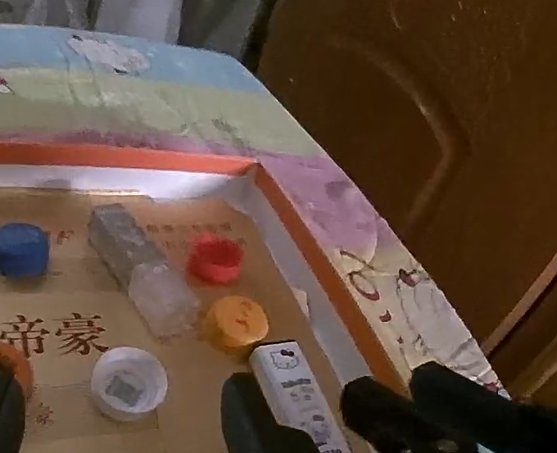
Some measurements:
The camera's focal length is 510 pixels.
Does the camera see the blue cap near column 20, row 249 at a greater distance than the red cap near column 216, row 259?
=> no
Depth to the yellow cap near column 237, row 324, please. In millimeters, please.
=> 241 millimeters
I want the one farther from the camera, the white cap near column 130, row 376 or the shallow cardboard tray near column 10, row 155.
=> the shallow cardboard tray
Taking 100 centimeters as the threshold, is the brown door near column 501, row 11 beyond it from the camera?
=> no
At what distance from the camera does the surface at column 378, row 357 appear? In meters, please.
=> 0.246 meters
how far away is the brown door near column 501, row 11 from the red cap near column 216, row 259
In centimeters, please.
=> 58.0 centimeters
